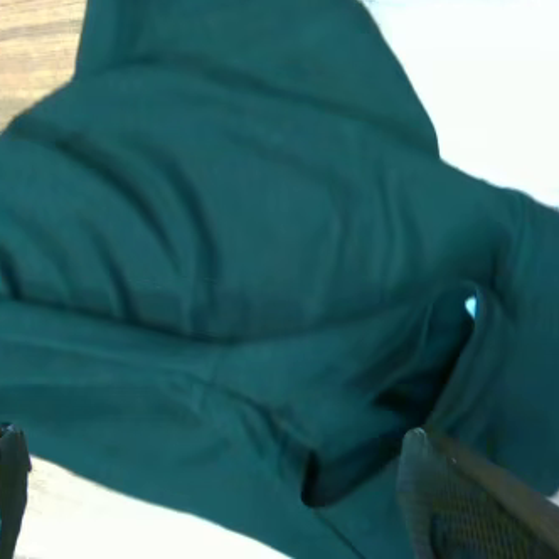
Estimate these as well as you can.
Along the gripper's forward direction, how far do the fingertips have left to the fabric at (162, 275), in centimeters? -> 24.3
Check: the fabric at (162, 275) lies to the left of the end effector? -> Yes.
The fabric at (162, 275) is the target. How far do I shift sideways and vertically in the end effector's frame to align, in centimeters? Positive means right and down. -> [-3.4, 8.8]
